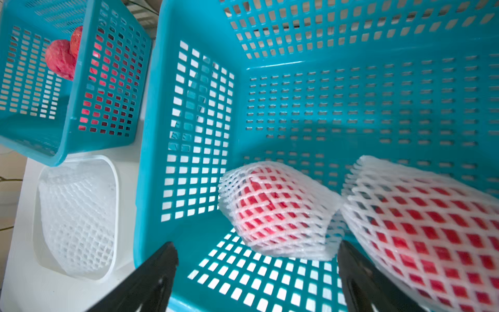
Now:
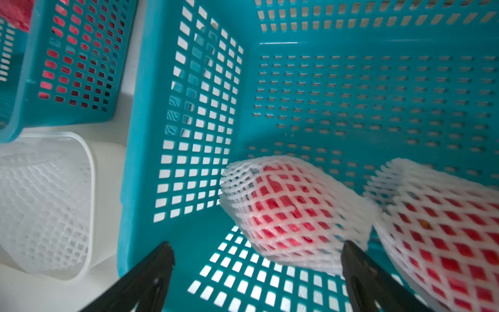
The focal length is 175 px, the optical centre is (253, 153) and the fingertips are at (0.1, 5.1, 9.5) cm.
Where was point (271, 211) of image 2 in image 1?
[251, 206]
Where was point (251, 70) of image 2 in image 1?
[242, 91]
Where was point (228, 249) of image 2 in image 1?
[225, 246]
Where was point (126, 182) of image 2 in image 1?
[138, 189]
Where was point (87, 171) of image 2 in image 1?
[113, 187]
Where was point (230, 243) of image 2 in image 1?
[228, 241]
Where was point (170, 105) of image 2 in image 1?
[172, 127]
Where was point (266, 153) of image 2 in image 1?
[257, 160]
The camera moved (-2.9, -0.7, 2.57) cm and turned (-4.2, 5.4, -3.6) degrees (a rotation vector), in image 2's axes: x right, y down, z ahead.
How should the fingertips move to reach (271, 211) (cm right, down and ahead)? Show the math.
Match in image 1: (251, 206)
Lens distortion: small
With the camera's turn undone = (251, 206) rotated by (4.2, -5.4, 3.6) degrees = (232, 192)
Disparity in x = 232 - 271 = -39 px
Pixels from centre = 232 - 253 = -21 px
Depth = (focal length * move right - pixels from centre * move ahead) / disparity = (175 * (-2.9) - (-21) * 2.57) / (-39) = (-507.5 - (-53.97)) / (-39) = -453.53 / (-39) = 11.6 cm
Right of the camera: about 1.2 cm
Down from the camera: about 3.6 cm
From the fingertips = (right, down, depth) - fingertips = (1.2, 3.6, 11.6) - (0.1, 5.1, 9.5) = (1.1, -1.5, 2.1) cm
Between the fingers? no
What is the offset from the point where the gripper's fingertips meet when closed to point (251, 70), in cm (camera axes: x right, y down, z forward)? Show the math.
Match in image 1: (242, 91)
Lens distortion: small
With the camera's turn undone = (242, 91) rotated by (4.2, -5.4, 3.6) degrees = (229, 74)
Disparity in x = 229 - 251 = -22 px
Pixels from centre = 229 - 253 = -24 px
Depth = (focal length * move right - pixels from centre * move ahead) / disparity = (175 * (-2.9) - (-24) * 2.57) / (-22) = (-507.5 - (-61.68)) / (-22) = -445.82 / (-22) = 20.3 cm
Right of the camera: about -0.3 cm
Down from the camera: about -8.9 cm
From the fingertips = (right, down, depth) - fingertips = (-0.3, -8.9, 20.3) - (0.1, 5.1, 9.5) = (-0.4, -14.0, 10.8) cm
Between the fingers? no
